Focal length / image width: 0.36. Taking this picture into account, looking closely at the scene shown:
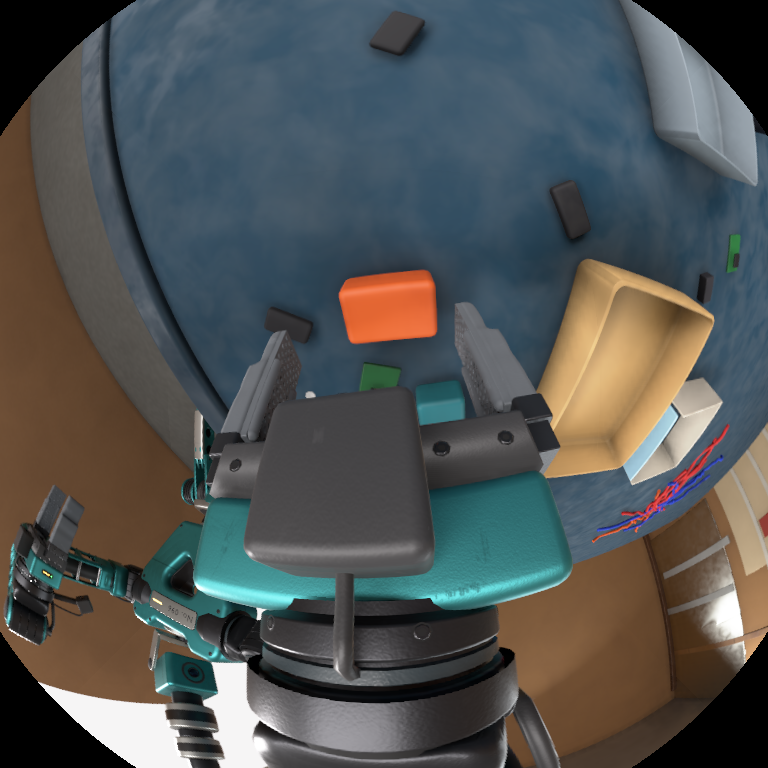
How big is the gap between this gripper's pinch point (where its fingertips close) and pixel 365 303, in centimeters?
2.3

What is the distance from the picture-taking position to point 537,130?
0.10 meters

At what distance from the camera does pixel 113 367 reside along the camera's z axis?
1.23 metres

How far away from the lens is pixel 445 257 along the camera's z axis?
16.9cm

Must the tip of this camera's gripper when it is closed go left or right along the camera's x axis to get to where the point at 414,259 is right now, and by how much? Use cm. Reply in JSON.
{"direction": "right", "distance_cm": 2.7}

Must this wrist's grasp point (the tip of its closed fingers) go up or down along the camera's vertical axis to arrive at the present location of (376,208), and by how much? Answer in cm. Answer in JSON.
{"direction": "up", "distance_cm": 8.3}

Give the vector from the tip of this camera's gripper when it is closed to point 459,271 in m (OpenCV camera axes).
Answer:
(0.059, -0.050, 0.019)

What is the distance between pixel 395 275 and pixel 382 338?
0.04 metres

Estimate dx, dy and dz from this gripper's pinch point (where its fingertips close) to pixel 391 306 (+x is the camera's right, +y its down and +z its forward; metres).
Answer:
(0.011, -0.019, 0.008)

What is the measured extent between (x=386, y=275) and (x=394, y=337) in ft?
0.14

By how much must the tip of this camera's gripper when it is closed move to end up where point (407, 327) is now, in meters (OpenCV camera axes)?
(0.022, -0.008, 0.017)

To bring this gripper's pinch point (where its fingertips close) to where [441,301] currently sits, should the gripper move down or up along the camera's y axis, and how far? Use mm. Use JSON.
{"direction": "up", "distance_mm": 32}

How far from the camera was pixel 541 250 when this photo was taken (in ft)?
0.52

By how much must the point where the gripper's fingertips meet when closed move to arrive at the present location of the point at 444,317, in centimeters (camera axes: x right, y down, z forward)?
(5.2, -2.2, 4.3)

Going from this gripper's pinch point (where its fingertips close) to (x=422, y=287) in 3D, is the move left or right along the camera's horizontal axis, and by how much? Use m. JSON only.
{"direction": "right", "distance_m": 0.029}

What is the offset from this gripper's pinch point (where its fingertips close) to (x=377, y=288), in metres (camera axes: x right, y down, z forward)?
(0.003, -0.029, 0.002)

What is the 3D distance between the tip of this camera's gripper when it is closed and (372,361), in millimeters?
72

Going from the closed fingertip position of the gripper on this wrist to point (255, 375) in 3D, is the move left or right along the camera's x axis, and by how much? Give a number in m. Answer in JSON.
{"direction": "left", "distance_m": 0.054}

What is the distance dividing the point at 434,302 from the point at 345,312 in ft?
0.18

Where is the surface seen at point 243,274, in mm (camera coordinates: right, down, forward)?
(-106, -83, 178)
